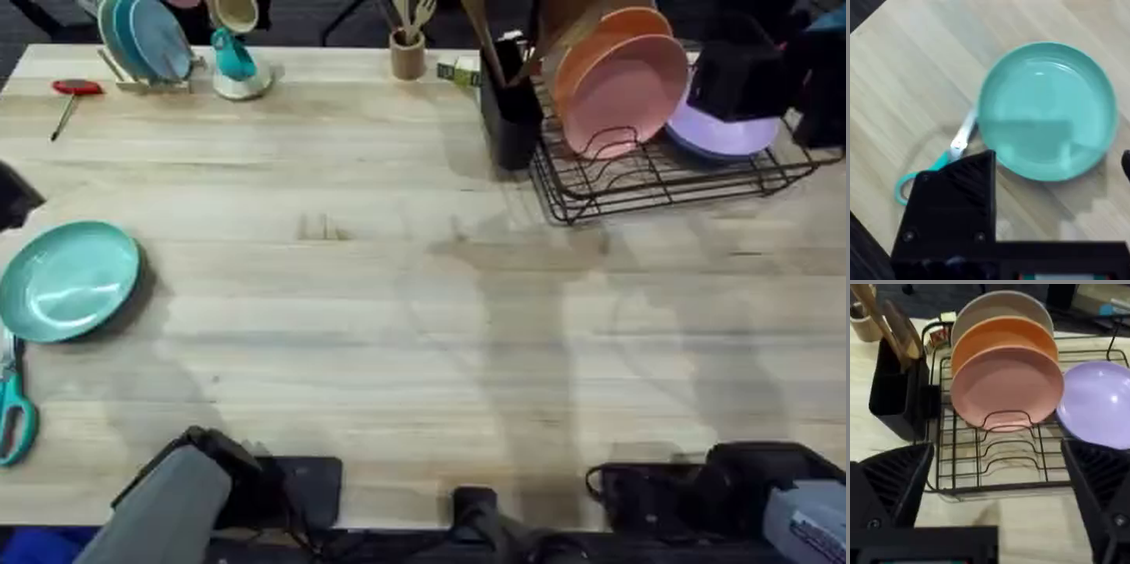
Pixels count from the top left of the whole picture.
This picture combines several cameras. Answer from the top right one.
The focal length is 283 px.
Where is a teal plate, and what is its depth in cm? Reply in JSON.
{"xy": [1048, 109], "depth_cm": 38.7}
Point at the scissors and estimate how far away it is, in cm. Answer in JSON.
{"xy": [947, 155], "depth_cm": 38.5}
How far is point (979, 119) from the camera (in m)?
0.379
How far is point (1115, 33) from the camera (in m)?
0.394
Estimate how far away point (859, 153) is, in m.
0.395
